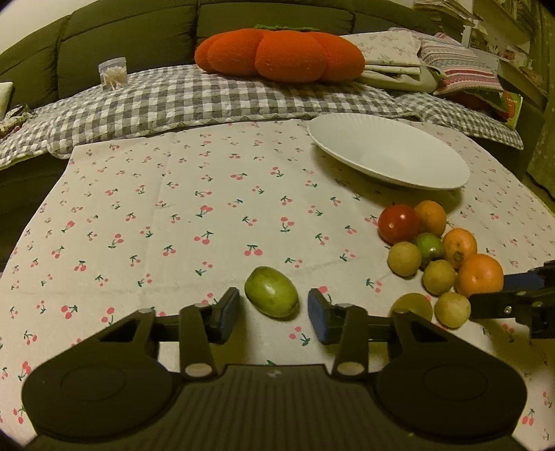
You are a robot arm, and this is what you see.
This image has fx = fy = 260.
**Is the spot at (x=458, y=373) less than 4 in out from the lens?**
yes

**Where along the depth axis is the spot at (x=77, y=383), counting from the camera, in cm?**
about 4.3 cm

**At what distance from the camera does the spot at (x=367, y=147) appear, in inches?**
about 13.0 in

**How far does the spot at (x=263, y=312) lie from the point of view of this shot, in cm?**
about 15.3 cm

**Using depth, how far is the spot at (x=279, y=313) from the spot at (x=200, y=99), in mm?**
about 368 mm

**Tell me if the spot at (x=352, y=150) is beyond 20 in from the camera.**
no

